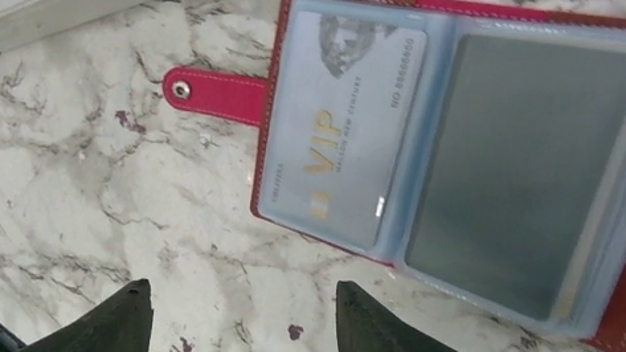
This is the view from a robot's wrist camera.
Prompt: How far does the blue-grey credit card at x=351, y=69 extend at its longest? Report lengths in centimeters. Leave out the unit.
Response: 8.8

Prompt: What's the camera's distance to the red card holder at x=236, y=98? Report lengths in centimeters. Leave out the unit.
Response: 24.1

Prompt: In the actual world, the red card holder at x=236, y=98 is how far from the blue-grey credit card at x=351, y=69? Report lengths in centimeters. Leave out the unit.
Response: 6.3

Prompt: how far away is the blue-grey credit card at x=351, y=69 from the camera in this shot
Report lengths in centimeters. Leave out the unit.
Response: 19.9

